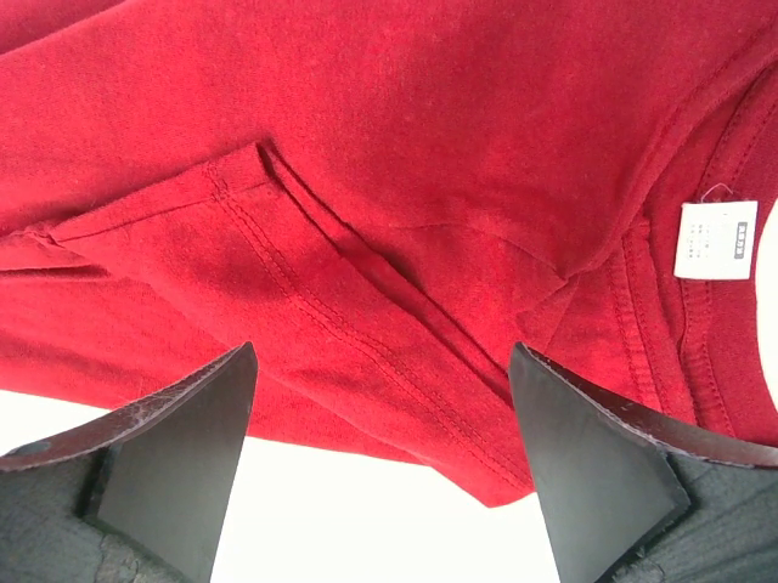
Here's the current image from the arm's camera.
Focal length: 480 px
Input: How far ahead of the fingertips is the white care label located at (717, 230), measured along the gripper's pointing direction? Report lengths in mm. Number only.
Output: 35
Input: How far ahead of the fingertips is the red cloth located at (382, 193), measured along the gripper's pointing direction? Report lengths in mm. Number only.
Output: 61
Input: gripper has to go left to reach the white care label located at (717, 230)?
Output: nope
